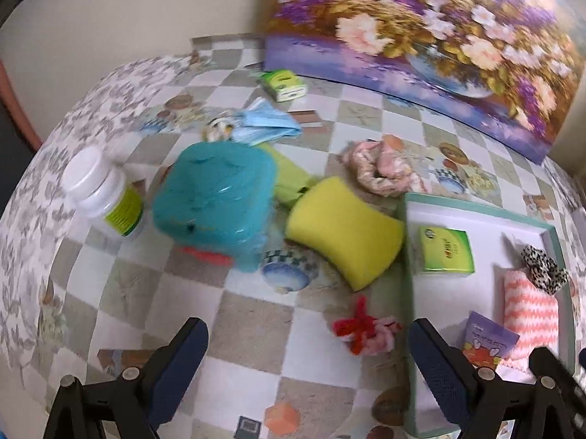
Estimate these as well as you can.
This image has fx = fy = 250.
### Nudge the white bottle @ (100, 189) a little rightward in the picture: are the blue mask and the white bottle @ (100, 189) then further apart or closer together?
closer together

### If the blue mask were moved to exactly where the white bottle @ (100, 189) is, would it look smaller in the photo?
no

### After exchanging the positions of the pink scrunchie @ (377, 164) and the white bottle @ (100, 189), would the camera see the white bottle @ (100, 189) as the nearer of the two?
no

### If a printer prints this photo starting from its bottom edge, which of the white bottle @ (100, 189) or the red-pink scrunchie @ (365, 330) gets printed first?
the red-pink scrunchie

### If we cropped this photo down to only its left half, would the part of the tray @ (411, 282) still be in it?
no

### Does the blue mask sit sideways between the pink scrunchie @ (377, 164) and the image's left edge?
yes

